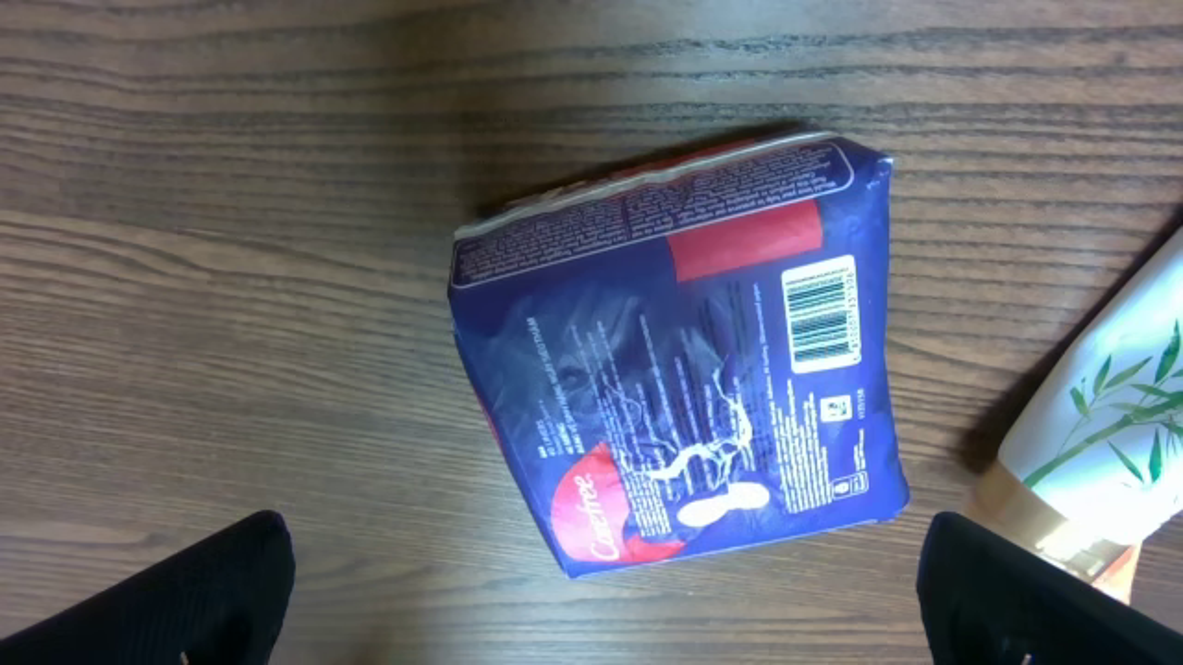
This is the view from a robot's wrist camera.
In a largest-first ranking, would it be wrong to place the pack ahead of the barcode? No.
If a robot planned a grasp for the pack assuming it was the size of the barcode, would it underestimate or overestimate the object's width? Underestimate.
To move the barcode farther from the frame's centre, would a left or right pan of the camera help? Left.
